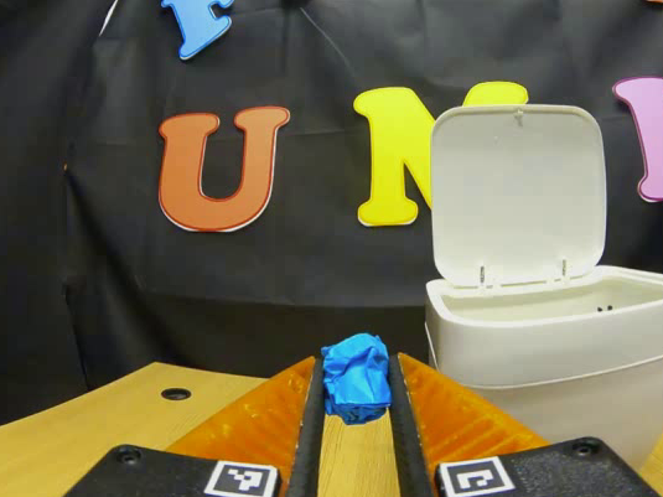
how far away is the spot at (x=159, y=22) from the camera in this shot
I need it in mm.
765 millimeters
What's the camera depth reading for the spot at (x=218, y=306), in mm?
730 millimeters
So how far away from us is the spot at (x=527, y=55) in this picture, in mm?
641 millimeters
